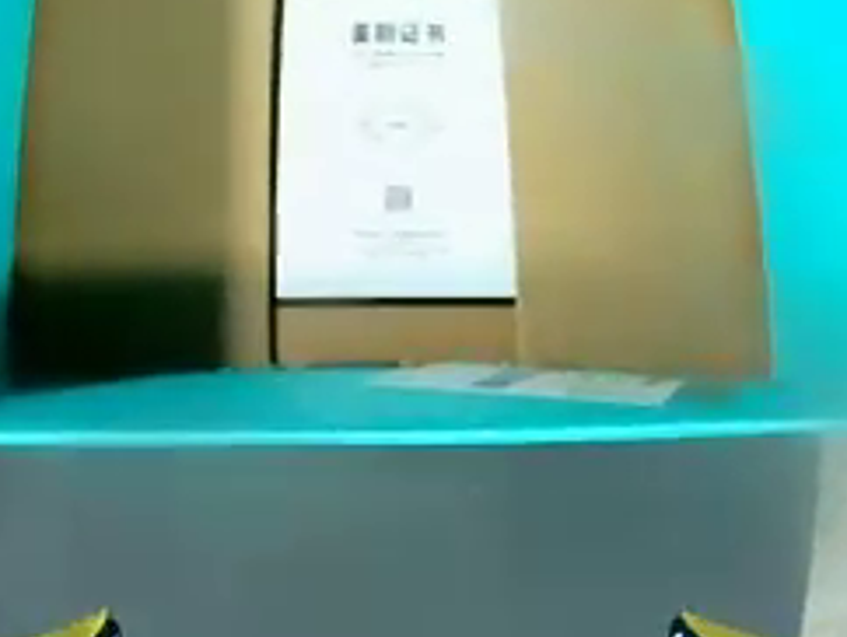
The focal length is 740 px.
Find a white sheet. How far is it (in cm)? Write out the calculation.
Location: (393, 148)
Edges: (278, 145), (509, 145)
Size in pixels = 509 − 278 = 231 px
Actual size ≈ 11.2 cm
Distance from the camera = focal length × actual size / size in pixels = 740 × 11.2 / 231 = 35.9 cm
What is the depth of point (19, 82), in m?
0.333
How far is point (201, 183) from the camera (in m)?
0.344
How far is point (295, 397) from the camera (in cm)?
24.6
